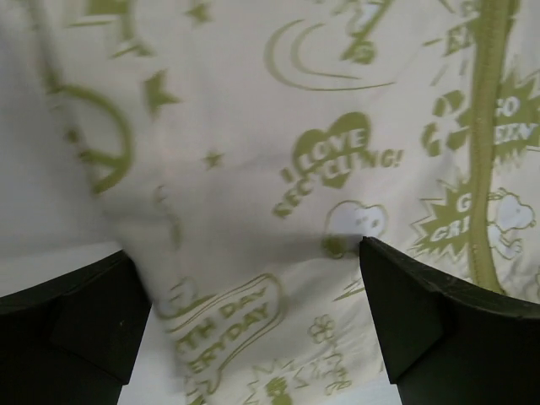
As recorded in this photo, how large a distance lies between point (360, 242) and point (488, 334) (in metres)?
0.087

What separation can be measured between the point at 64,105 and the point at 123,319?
0.071 m

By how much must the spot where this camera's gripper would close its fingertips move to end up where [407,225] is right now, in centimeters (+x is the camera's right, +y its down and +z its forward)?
(7.0, -0.7, 0.7)

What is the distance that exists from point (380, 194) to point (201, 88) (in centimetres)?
8.7

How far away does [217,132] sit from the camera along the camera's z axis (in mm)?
107

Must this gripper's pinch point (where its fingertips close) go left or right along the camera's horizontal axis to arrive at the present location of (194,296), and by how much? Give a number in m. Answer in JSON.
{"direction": "left", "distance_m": 0.024}

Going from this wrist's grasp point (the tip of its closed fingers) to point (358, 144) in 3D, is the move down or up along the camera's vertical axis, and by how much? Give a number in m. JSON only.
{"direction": "up", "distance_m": 0.041}

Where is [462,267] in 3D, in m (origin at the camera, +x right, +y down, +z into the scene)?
(0.109, 0.034, 0.187)

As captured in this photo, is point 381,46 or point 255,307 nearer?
point 381,46

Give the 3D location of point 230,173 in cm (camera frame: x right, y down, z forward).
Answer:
(-1.4, -1.2, 11.4)

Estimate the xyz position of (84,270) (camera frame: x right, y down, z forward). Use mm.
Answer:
(-59, 20, 103)

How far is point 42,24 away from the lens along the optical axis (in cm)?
8.0

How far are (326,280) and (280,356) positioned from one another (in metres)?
0.043

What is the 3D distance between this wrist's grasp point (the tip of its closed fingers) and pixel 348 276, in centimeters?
4.4

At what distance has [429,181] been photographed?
0.153m

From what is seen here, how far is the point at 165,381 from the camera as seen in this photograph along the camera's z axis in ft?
0.451

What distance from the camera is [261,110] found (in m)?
0.111

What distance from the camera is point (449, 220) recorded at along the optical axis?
169 mm

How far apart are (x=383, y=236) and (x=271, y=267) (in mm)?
56

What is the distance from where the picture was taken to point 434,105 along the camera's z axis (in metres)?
0.137

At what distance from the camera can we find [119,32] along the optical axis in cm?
8.6

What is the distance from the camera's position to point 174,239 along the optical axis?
0.114 metres

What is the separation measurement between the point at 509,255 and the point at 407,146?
0.117 m

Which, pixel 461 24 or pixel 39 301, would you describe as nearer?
pixel 39 301

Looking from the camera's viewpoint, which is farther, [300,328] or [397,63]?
[300,328]

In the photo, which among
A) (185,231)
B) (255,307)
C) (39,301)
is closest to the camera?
(39,301)

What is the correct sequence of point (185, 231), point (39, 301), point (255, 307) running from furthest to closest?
point (255, 307)
point (185, 231)
point (39, 301)
